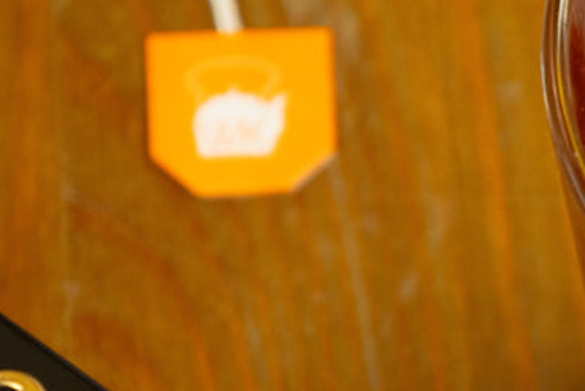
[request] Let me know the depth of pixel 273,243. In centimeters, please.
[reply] 38.8 cm
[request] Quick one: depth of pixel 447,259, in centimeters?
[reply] 38.8 cm
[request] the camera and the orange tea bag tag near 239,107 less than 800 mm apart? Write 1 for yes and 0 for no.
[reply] 1
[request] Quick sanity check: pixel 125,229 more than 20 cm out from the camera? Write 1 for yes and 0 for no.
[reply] 1
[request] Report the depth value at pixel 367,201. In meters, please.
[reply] 0.391 m
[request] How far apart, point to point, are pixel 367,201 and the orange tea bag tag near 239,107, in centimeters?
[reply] 2.0 cm
